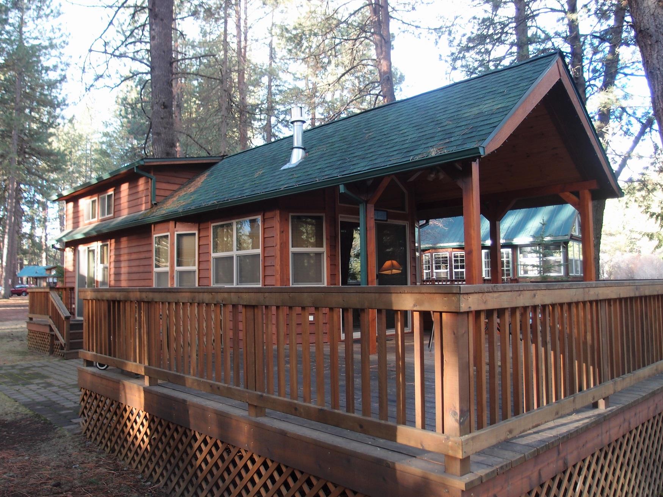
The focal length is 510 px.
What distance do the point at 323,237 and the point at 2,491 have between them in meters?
5.37

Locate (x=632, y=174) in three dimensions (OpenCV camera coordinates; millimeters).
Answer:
(8373, -2051, 14192)

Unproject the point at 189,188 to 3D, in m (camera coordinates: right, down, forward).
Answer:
(-3.11, -1.31, 11.18)

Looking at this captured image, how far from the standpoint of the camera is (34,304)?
1215 centimetres

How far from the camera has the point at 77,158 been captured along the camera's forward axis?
47.4 meters

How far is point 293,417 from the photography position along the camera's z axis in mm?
3525

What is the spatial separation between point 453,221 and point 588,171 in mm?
16469

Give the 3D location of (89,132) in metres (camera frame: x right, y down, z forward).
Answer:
(-22.86, -10.93, 48.16)

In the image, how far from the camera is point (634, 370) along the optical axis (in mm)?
4276

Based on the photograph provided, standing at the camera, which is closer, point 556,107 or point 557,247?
point 556,107

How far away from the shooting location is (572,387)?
10.7ft

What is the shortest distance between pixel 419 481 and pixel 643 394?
8.83ft

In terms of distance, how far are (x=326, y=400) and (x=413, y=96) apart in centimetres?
577

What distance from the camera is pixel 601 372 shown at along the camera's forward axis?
3.61 metres

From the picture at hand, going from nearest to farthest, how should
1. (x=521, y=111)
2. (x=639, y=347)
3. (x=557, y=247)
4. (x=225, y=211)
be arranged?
(x=639, y=347), (x=521, y=111), (x=225, y=211), (x=557, y=247)

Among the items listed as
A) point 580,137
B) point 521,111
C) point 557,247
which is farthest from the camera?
point 557,247

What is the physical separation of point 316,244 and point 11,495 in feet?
17.3

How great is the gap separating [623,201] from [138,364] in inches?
653

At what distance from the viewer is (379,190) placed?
665cm

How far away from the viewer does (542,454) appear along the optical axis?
285 cm

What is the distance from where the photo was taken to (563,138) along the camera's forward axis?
710 centimetres

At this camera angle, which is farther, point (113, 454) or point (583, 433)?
point (113, 454)

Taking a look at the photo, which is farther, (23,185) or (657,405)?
(23,185)
